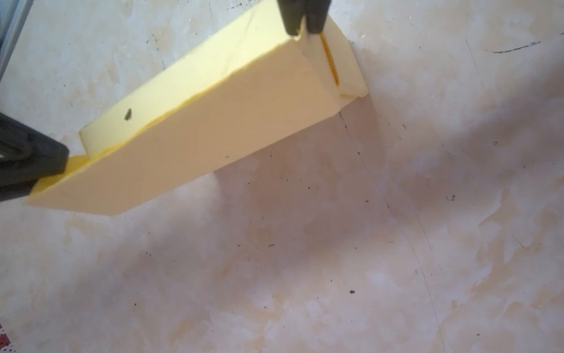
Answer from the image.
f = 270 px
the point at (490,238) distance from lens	17.5 centimetres.
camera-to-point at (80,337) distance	39.1 centimetres.
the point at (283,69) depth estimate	10.0 centimetres.
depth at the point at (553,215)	15.9 centimetres.
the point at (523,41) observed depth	15.4 centimetres.
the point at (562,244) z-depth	15.9 centimetres.
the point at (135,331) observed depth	34.2 centimetres.
